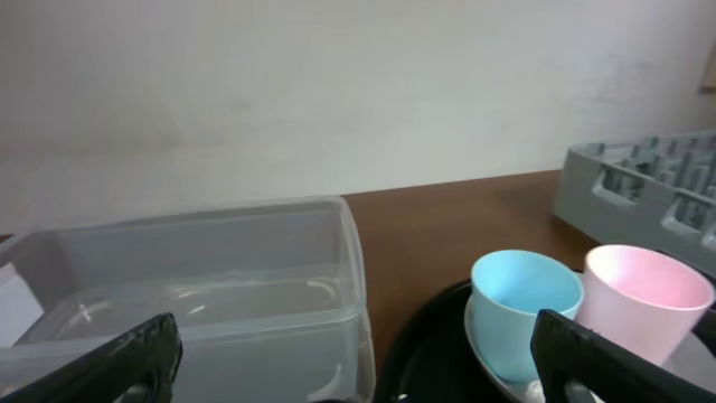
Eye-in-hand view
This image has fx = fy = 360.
1. depth from camera for the spot at [474, 153]
67.3 cm
2. depth from camera for the spot at [160, 222]
38.3 cm
3. depth from camera for the spot at [515, 247]
47.8 cm
4. depth from camera for the spot at [128, 357]
7.4 cm
5. depth from camera for the spot at [401, 244]
49.6 cm
